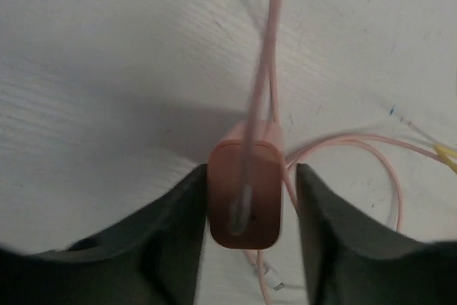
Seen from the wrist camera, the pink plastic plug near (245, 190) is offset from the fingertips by 0.2 cm left.
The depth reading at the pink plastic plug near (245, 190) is 12.3 cm.
